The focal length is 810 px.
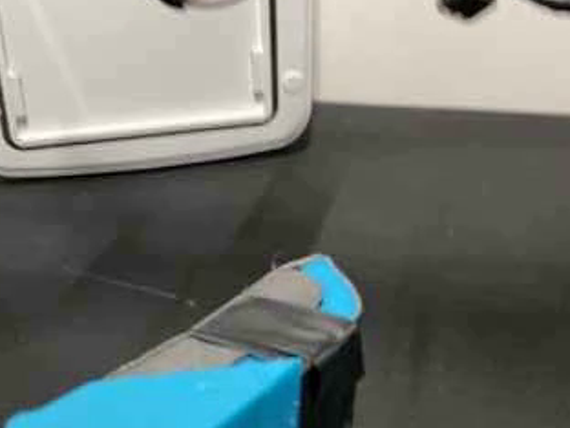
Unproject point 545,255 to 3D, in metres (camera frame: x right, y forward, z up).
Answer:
(0.150, 0.499, -0.024)

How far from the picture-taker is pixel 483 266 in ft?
1.602

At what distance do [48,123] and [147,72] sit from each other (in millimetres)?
84

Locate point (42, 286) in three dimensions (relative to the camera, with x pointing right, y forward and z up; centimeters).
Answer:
(-14.3, 47.1, -4.3)

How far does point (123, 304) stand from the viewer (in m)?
0.452

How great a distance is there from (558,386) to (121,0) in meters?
0.381

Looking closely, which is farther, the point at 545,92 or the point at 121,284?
the point at 545,92

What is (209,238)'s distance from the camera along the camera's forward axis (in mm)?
523

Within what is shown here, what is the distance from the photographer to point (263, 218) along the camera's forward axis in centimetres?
54.9

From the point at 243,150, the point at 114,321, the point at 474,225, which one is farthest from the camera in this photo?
the point at 243,150

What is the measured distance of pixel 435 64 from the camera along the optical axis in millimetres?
726

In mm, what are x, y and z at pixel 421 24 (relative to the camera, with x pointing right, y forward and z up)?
(115, 716, 162)

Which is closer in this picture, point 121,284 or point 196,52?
point 121,284

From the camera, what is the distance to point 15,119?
592 mm

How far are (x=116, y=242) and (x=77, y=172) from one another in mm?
120

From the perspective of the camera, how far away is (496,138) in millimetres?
673

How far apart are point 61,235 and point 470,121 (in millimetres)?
364

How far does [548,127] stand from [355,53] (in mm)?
172

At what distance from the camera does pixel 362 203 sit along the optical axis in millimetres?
566

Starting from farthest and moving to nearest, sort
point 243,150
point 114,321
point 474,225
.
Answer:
point 243,150 → point 474,225 → point 114,321

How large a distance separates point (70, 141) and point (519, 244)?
1.060ft

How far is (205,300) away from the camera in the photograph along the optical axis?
17.95 inches

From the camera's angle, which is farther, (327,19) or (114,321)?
(327,19)
